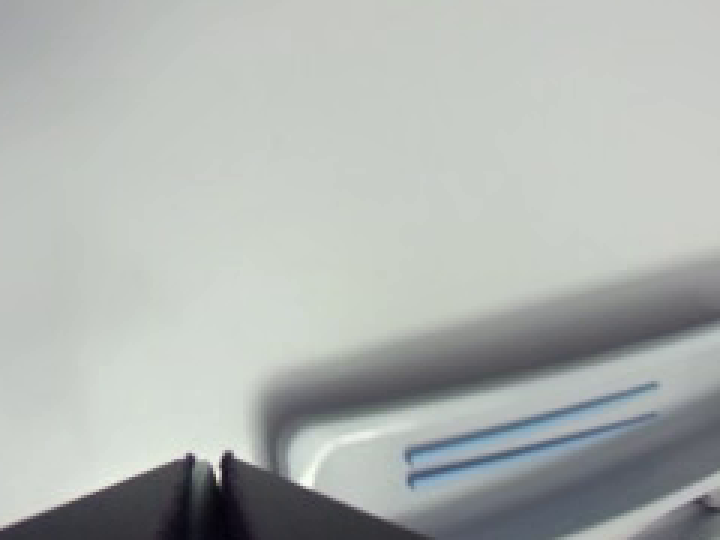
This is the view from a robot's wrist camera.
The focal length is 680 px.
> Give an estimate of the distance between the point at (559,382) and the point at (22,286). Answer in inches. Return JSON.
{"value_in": 9.3}
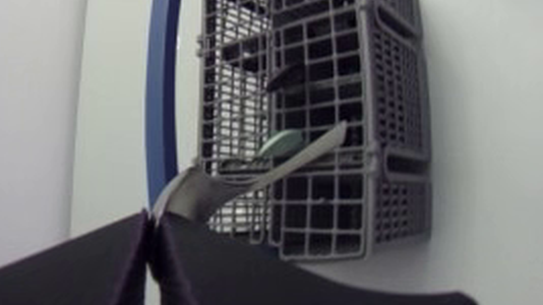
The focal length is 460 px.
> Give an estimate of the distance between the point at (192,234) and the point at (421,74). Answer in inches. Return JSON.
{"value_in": 12.1}
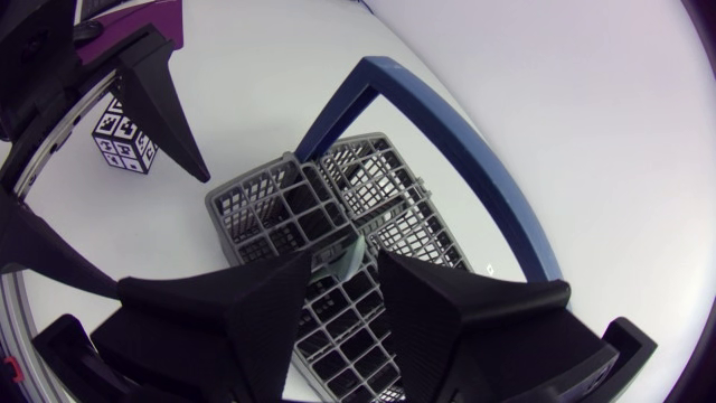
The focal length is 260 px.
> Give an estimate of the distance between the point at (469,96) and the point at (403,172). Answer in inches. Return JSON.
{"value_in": 18.9}
